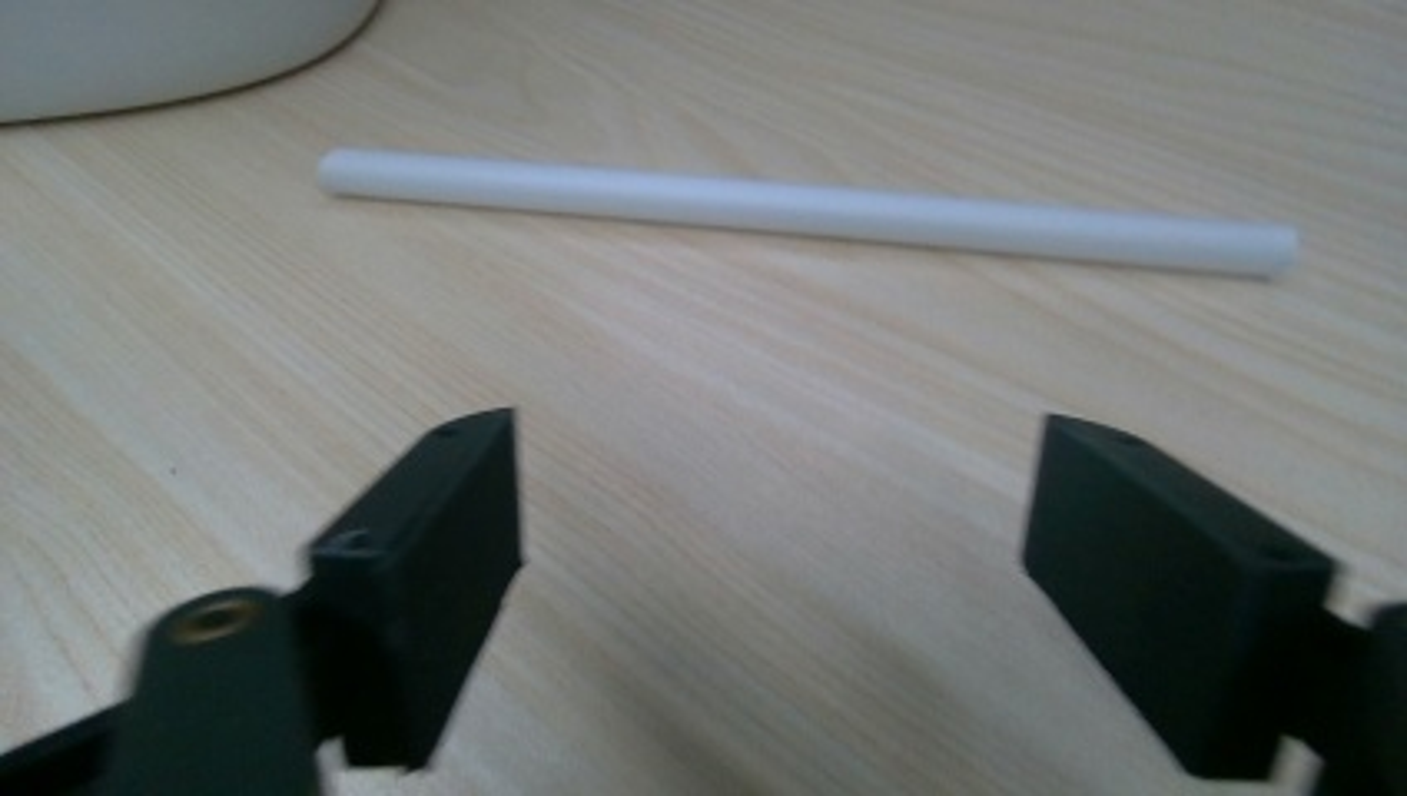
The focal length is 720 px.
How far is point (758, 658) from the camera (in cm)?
12.3
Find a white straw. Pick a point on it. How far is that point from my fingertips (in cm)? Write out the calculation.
Where the fingertips would meet: pixel (759, 439), depth ≈ 11.2 cm
White straw: pixel (798, 207), depth ≈ 17.3 cm
Ahead = object depth - fingertip depth = 17.3 - 11.2 = 6.1 cm
Right of the fingertips ≈ 1.4 cm
Down from the fingertips ≈ -5.2 cm
Total distance = √(ahead² + right² + down²) = √(6.1² + 1.4² + (-5.2)²) = 8.1 cm
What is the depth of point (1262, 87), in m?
0.206
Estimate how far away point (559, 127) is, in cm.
19.8
